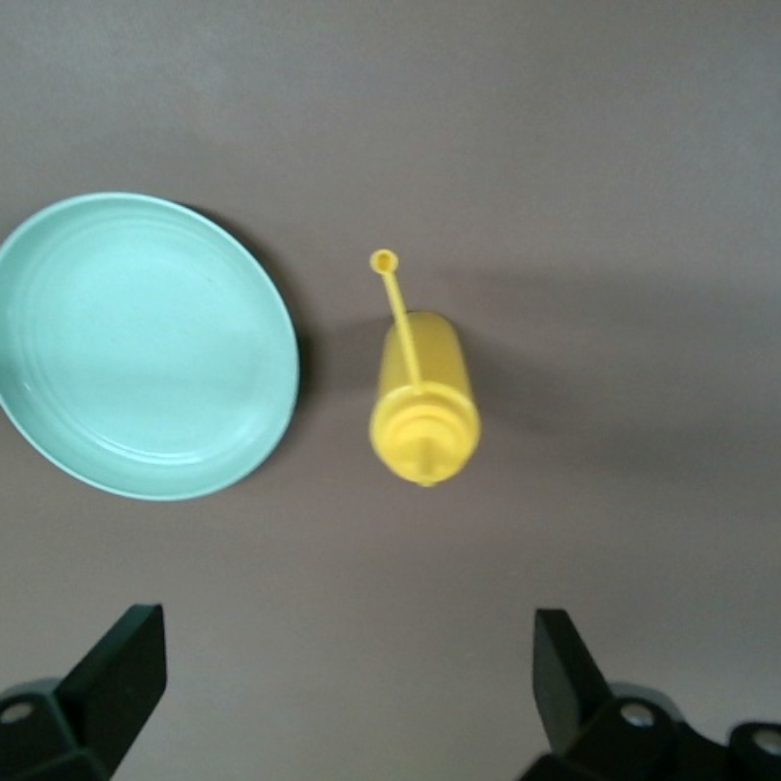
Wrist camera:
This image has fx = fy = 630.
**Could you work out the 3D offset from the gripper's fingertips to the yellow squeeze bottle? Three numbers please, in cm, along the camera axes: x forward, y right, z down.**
(10.4, 2.2, -4.4)

